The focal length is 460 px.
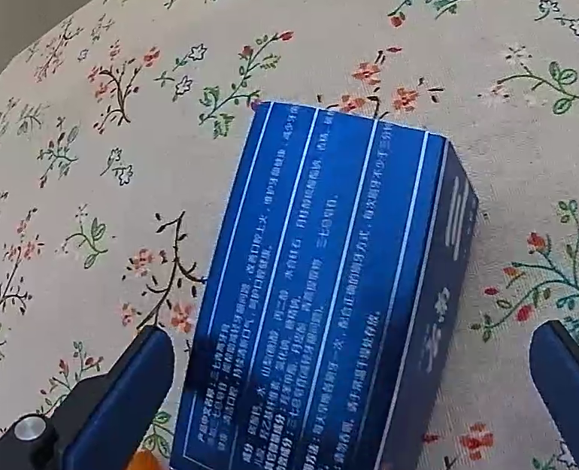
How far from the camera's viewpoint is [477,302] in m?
0.133

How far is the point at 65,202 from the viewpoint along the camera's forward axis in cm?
21.7

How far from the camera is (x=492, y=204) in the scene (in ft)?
0.451

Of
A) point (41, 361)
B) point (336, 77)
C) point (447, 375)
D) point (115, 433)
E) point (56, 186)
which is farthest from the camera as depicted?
point (56, 186)

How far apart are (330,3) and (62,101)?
0.167 meters

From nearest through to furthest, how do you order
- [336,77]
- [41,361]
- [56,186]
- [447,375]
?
[447,375], [336,77], [41,361], [56,186]

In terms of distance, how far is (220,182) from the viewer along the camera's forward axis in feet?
0.582

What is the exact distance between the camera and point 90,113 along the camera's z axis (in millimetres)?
227

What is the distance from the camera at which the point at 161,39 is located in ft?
0.709

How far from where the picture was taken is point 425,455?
12.6 cm

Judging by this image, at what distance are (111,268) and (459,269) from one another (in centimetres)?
14.1

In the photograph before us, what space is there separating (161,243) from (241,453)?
3.84 inches

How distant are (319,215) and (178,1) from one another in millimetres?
173

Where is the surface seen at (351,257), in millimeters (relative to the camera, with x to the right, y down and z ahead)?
(15, 5, 109)

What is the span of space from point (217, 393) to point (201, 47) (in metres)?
0.157

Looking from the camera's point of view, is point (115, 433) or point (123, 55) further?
point (123, 55)

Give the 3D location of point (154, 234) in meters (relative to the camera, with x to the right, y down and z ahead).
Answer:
(-0.055, 0.000, 0.184)

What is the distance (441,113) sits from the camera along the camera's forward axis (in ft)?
0.496

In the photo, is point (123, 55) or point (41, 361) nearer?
point (41, 361)

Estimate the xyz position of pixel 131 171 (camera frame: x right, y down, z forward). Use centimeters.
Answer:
(-7.1, -2.7, 19.9)

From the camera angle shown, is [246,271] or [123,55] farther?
[123,55]

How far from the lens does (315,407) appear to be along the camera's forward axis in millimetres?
103

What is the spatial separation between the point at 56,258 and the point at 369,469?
179 millimetres
